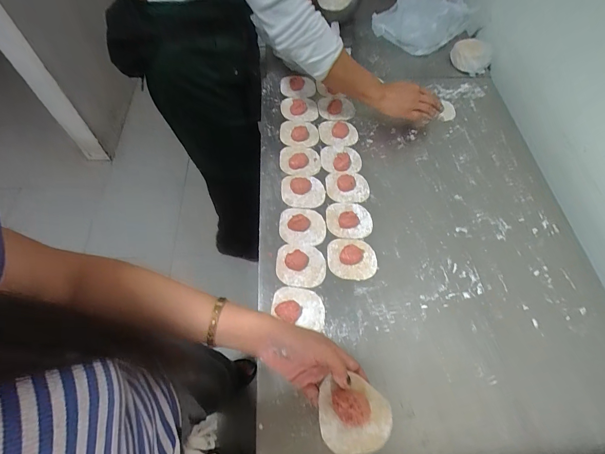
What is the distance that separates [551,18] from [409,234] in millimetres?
663

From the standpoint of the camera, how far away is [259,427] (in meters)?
0.441

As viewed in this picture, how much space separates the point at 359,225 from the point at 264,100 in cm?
39.5

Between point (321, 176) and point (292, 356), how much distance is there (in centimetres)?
40.6

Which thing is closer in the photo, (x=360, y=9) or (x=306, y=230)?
(x=306, y=230)

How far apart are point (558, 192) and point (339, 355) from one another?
59.4 cm

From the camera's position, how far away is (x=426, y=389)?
1.551ft

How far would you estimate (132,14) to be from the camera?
68.2 cm

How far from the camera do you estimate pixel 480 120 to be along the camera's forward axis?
2.471ft

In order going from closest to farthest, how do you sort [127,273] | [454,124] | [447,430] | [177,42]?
[127,273]
[447,430]
[177,42]
[454,124]

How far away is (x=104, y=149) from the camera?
1756 millimetres

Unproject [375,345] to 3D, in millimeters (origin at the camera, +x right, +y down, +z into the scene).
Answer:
(115, 187, 503)

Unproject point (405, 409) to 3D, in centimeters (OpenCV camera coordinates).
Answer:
(14.9, 26.3, 46.1)

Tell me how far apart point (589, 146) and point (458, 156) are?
0.252 metres

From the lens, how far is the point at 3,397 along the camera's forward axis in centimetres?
14.7

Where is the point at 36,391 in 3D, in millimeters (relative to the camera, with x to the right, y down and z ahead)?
(-135, 83, 162)

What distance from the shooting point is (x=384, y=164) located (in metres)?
0.678

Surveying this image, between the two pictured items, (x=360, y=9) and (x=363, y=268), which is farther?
(x=360, y=9)

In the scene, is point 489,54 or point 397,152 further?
point 489,54

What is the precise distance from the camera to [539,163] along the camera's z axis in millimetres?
693

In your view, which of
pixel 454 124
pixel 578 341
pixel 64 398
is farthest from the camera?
pixel 454 124

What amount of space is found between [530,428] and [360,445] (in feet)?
0.979

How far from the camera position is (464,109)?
2.539 ft
